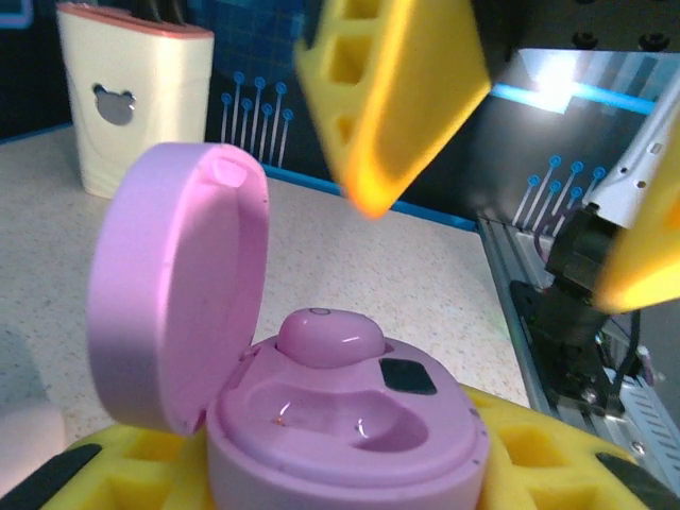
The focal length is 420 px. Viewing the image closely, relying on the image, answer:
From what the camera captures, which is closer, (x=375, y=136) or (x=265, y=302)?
(x=375, y=136)

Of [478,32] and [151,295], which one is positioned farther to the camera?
[478,32]

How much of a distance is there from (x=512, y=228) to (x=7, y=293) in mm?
688

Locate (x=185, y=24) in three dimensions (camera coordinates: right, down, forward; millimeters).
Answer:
(-186, -276, 494)

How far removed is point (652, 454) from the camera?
0.34 m

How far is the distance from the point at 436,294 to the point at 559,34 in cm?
38.6

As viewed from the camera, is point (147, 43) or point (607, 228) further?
point (147, 43)

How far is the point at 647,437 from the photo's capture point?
35.4cm

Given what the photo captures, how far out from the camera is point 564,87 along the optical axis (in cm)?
61.4

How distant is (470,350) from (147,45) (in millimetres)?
444

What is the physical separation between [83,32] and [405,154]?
0.46 meters

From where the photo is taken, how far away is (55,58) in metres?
0.67

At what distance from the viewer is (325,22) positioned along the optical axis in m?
0.09

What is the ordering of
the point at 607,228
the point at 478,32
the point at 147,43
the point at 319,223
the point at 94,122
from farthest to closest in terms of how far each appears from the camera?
1. the point at 319,223
2. the point at 94,122
3. the point at 147,43
4. the point at 607,228
5. the point at 478,32

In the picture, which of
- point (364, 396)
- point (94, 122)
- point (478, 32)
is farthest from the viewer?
point (94, 122)

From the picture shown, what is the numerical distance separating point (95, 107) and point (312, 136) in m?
0.35

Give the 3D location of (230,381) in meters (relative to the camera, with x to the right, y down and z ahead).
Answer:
(-0.017, 0.020, 0.064)

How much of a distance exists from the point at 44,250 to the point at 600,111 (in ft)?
2.46

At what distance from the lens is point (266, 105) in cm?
70.3

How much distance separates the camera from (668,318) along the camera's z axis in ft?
1.82

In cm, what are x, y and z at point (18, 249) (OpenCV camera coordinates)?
(-30.8, -0.5, 39.2)

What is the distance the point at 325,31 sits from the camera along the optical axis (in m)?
0.09

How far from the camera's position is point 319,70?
8.9 centimetres
